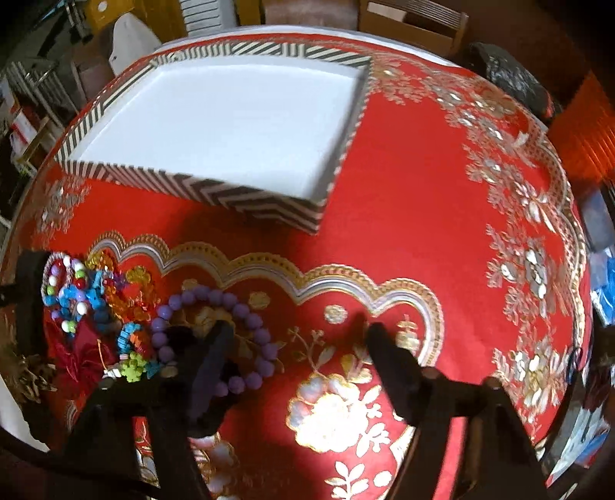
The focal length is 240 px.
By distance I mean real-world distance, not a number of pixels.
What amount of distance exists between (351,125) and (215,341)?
0.179 meters

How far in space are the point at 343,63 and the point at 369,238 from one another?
0.223 metres

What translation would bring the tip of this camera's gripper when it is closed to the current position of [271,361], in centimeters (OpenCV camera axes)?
(-1.5, 1.8, -0.7)

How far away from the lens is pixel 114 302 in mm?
124

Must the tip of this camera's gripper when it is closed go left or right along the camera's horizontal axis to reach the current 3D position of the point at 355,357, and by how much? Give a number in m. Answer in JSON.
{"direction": "right", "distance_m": 0.032}

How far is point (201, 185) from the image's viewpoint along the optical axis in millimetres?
124

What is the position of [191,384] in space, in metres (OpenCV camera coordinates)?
(-0.036, 0.041, 0.067)

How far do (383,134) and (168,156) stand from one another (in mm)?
194

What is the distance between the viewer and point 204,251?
144mm

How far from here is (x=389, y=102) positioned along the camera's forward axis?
0.665 feet

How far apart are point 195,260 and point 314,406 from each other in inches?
4.53

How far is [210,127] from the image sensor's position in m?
0.181

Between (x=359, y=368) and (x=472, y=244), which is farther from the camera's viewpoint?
(x=472, y=244)

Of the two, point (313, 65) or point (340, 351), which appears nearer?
point (340, 351)

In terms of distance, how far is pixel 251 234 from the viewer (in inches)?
5.82

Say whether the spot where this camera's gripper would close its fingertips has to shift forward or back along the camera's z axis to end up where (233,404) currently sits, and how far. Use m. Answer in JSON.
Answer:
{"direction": "back", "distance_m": 0.018}

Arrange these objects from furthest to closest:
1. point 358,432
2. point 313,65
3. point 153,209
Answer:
point 313,65 > point 153,209 > point 358,432

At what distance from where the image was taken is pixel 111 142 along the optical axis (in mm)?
188

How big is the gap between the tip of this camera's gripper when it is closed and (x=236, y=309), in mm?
37

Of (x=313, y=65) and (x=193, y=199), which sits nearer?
(x=193, y=199)

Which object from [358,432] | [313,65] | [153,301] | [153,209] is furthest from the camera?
[313,65]

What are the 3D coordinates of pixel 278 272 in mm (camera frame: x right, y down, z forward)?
(-11, 6, 140)

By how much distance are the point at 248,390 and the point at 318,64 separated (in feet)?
1.077

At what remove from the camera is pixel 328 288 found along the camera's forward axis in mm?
137

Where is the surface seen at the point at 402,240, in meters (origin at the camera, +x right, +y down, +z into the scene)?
(0.071, -0.015, 0.147)

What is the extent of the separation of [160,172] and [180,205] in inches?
1.50

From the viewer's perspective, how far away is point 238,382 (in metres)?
0.108
